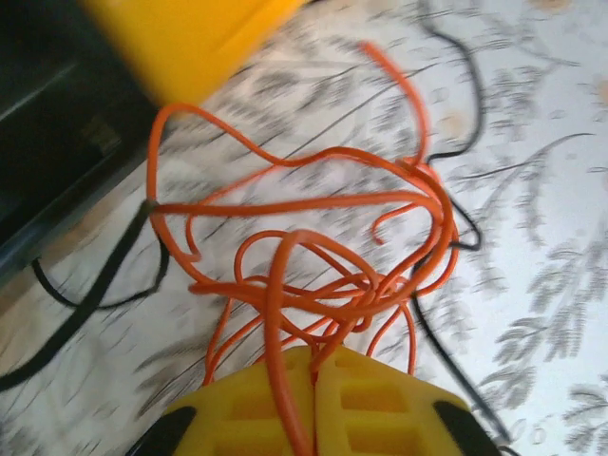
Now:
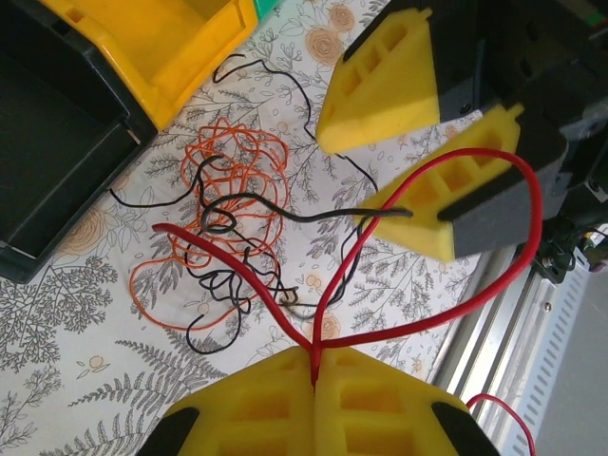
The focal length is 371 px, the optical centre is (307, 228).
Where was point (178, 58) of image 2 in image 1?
out of view
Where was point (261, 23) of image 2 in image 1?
out of view
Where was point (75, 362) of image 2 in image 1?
out of view
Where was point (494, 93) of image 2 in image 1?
out of view
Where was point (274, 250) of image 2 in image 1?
hidden
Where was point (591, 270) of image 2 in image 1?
out of view
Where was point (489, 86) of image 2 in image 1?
out of view
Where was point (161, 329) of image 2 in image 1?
out of view
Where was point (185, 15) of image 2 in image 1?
out of view
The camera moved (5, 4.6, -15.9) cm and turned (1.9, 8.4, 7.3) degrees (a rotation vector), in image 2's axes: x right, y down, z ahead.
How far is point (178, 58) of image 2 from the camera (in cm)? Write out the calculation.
Same point in image 1: out of view, so can't triangulate
Estimated depth ≈ 23.8 cm
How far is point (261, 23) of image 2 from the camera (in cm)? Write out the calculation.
Same point in image 1: out of view, so can't triangulate
Estimated depth ≈ 32.0 cm
